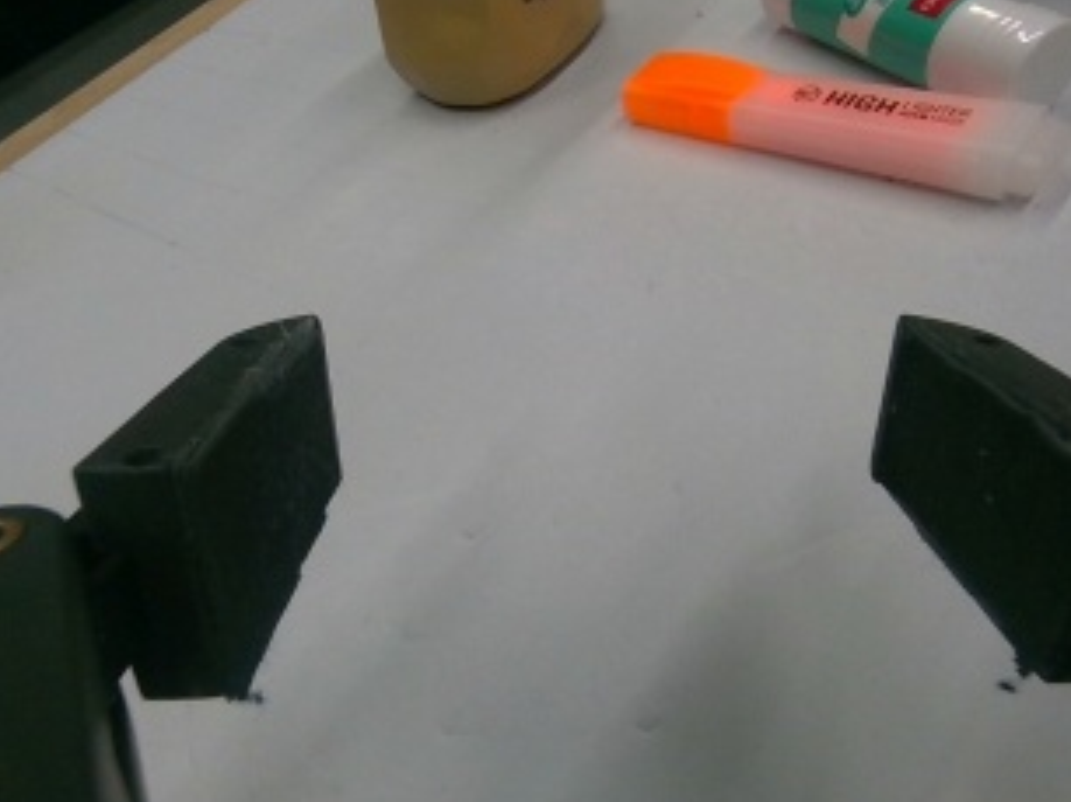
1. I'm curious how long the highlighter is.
12.0 centimeters
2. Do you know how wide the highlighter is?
2.3 centimeters
